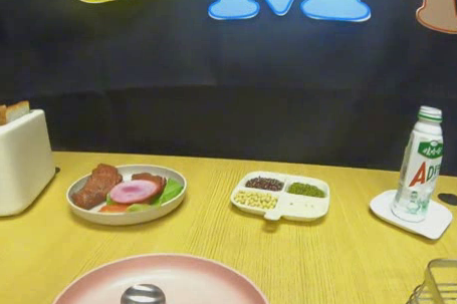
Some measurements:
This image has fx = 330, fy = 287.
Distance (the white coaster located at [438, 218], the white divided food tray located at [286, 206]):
28.1 cm
